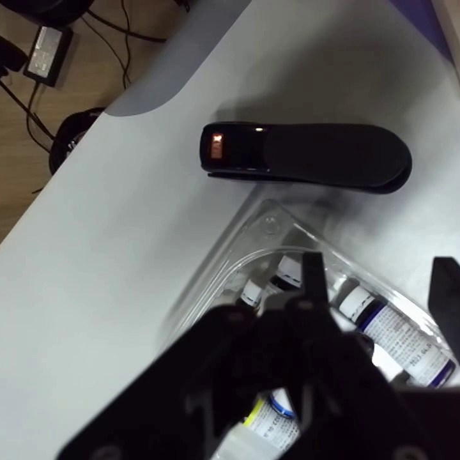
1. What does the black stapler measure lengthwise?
12.8 centimeters
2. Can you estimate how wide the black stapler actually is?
3.5 centimeters
